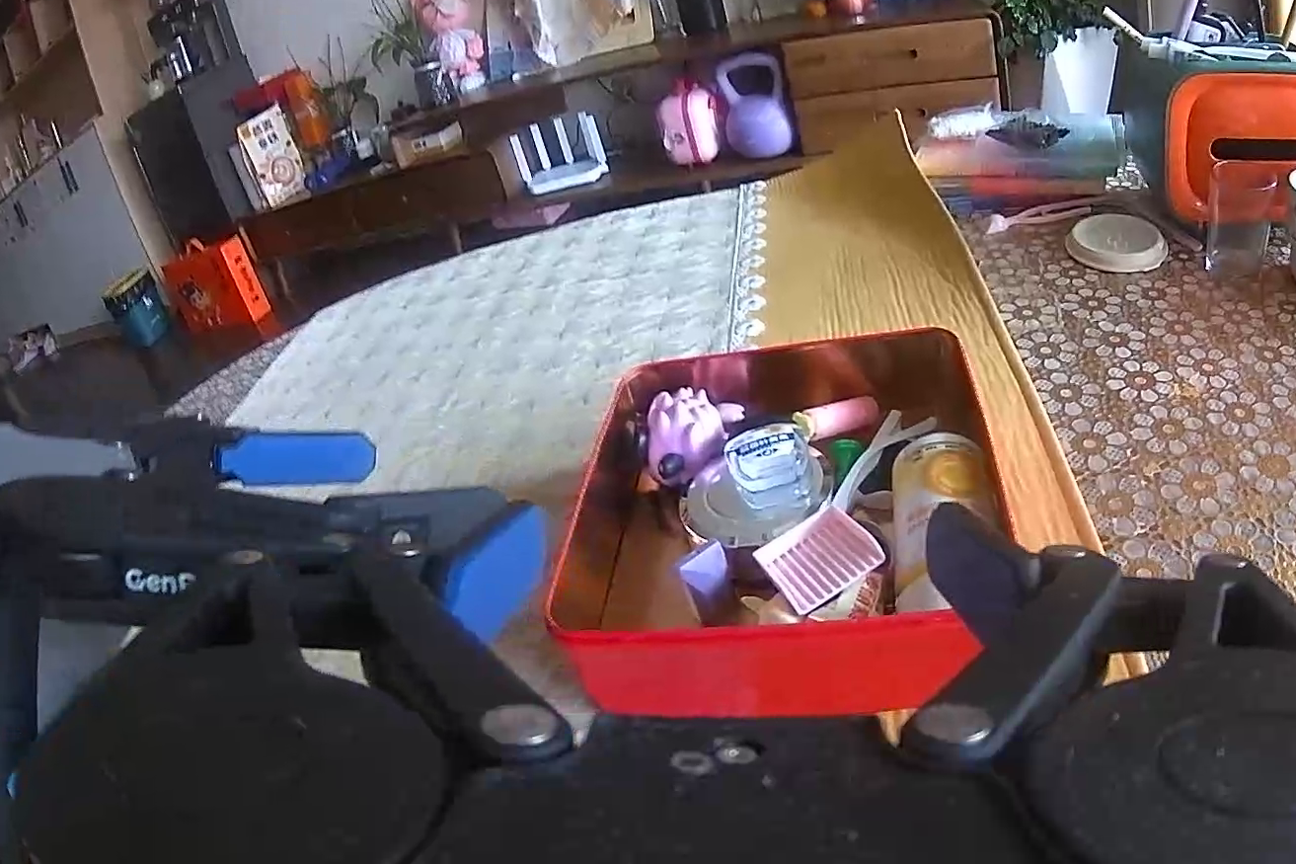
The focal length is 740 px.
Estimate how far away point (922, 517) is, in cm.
28.3
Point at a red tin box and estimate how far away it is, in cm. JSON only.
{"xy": [774, 666], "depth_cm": 24.7}
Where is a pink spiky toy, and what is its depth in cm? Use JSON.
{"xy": [691, 422], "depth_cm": 37.1}
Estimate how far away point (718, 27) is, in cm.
189.7
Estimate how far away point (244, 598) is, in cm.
7.1
